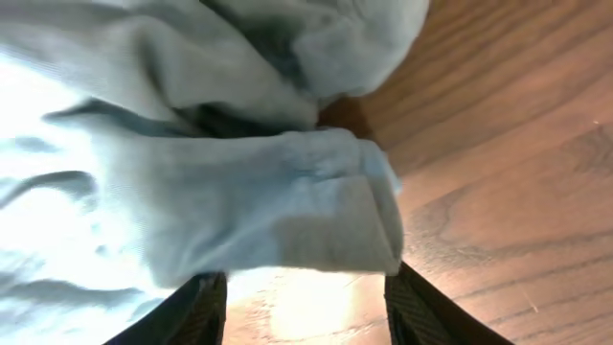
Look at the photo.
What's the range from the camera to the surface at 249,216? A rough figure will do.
88 mm

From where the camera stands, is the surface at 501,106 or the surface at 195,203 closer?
the surface at 195,203

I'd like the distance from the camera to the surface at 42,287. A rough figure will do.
132 mm

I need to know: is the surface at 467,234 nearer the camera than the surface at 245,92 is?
nope

